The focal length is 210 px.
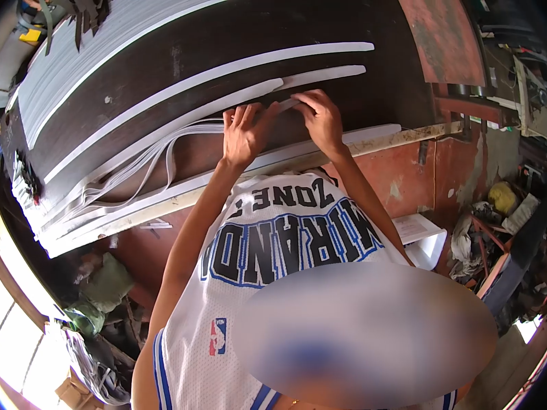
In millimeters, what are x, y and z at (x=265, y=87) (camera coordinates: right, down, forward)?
(-14, -240, 381)

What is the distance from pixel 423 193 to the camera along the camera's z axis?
4.897ft

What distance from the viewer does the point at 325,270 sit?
221 millimetres

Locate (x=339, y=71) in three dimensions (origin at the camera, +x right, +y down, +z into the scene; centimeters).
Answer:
(14.7, -29.1, 37.7)

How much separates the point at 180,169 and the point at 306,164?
0.976ft

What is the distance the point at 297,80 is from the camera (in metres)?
0.385

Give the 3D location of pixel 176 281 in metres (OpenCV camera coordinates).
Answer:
(-0.161, 0.128, 0.307)

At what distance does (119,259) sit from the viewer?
1.523 meters

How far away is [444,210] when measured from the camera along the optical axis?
1617 mm

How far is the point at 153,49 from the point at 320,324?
58.1 cm

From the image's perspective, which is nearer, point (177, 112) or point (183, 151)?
point (177, 112)

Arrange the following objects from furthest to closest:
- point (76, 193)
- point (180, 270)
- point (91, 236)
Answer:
1. point (91, 236)
2. point (76, 193)
3. point (180, 270)

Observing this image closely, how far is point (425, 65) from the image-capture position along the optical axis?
0.347 m

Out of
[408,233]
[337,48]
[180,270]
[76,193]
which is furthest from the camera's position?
[408,233]

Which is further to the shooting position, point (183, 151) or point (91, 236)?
point (91, 236)

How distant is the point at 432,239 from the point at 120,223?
6.730 ft

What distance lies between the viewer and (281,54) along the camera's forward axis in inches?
13.98

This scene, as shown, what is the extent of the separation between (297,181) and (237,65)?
0.891ft

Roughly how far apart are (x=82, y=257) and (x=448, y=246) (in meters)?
3.920

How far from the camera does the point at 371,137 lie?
17.89 inches

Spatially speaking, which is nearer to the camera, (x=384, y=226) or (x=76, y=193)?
(x=384, y=226)

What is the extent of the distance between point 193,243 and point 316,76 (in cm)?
41.6

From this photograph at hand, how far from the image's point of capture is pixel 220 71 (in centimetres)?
36.4
